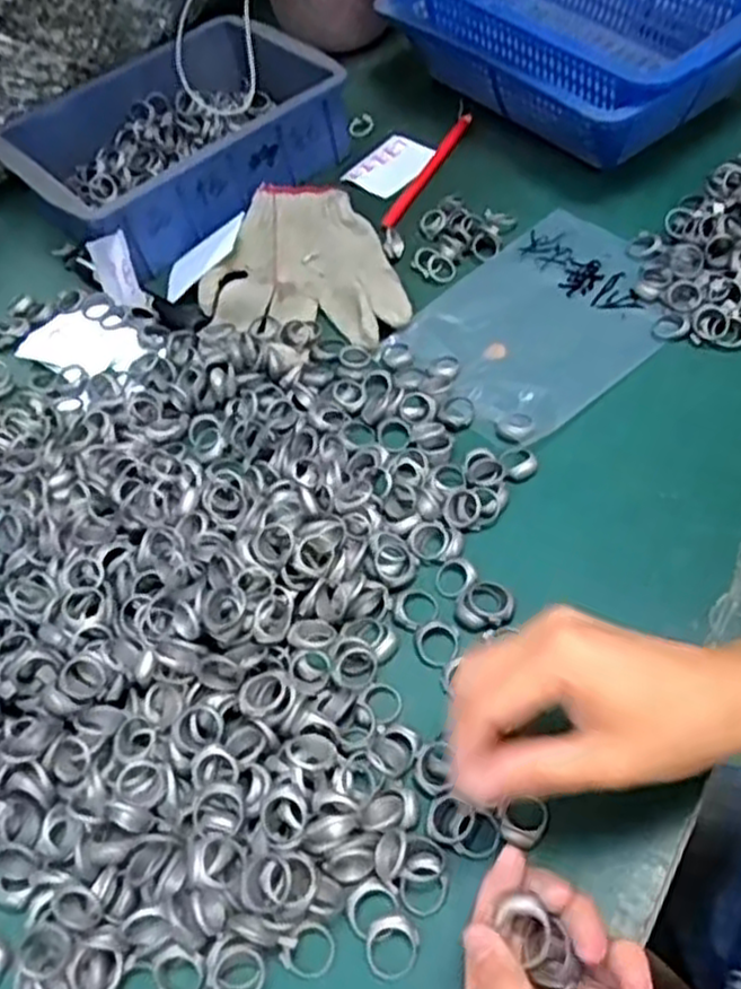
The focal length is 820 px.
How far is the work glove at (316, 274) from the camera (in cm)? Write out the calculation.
Endpoints: (198, 302), (412, 304)
Physical span ≈ 15.6 cm
Span in the image = √((412 - 198)² + (304 - 302)²) = 214 px
Distance from the camera = focal length · physical span / span in the image = 820 · 15.6 / 214 = 59.8 cm
